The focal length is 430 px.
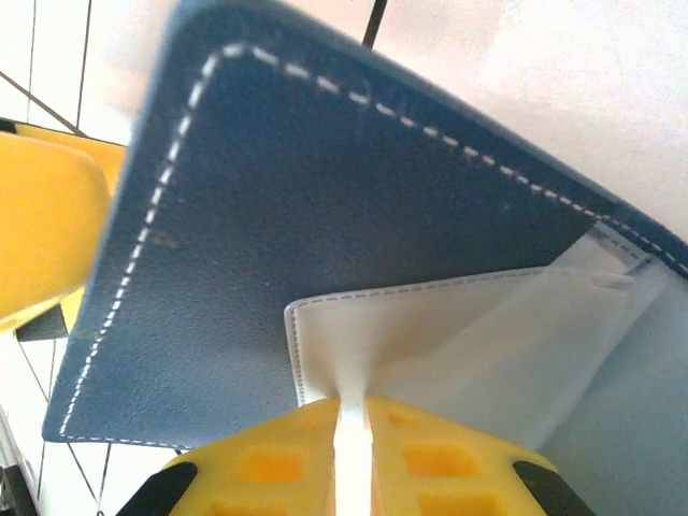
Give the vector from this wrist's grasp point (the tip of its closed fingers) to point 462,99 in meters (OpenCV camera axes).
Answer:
(0.024, -0.071, 0.001)

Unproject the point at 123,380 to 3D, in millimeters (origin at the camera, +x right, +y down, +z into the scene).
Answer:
(-41, 22, 79)

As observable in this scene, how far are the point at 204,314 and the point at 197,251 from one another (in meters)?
0.014

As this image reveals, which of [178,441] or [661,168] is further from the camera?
[178,441]

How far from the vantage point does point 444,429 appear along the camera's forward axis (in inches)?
2.87

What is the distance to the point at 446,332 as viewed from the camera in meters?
0.084

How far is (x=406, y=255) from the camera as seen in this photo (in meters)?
0.073

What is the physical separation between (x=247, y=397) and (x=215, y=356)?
0.017 meters

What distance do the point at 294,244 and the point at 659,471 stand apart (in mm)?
75

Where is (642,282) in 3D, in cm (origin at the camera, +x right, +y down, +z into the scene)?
(5.2, 0.3, 7.3)

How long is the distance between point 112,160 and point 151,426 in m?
0.065

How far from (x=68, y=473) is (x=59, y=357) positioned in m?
0.081

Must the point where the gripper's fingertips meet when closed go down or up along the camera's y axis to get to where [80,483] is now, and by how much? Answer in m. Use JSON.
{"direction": "down", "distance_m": 0.110}

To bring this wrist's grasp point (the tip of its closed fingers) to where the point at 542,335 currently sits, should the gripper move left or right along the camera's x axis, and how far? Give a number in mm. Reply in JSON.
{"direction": "right", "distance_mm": 36}

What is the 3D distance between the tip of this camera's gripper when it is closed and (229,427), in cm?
3.1

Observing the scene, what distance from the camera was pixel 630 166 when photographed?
0.075 metres

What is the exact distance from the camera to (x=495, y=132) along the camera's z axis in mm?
60

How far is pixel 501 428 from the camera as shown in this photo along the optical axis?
0.289 feet

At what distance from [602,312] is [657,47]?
46 millimetres

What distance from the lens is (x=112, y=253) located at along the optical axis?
0.057 m

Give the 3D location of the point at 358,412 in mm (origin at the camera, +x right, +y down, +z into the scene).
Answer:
(3, 32, 90)

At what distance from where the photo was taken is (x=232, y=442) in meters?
0.070

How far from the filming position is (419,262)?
74mm

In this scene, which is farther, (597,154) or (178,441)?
(178,441)
